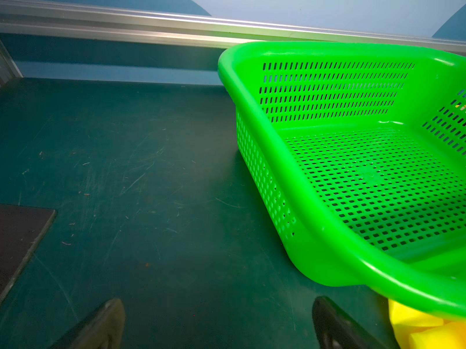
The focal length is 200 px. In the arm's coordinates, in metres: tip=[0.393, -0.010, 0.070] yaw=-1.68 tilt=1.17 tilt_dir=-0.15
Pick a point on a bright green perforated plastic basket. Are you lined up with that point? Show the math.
Bright green perforated plastic basket: pixel (369, 128)
Where the gripper would land if it went straight down: (212, 314)
Offset right in the picture ≈ 0.254 m
Offset up in the picture ≈ 0.247 m
Picture right, in the arm's axes = (cos(yaw), sin(yaw)) = (cos(-1.68), sin(-1.68)) = (-0.109, -0.994)
Picture up, in the arm's axes = (-sin(yaw), cos(yaw)) = (0.994, -0.109)
Move = offset right × picture right + offset up × picture up = 0.254 × (-0.109, -0.994) + 0.247 × (0.994, -0.109) = (0.218, -0.279) m
Goal = tip + move = (0.393, -0.010) + (0.218, -0.279) = (0.611, -0.289) m
Length of the move = √(0.218² + (-0.279)²) = 0.354 m
Lined up (within 0.02 m)? 0.354 ≥ 0.02, so no
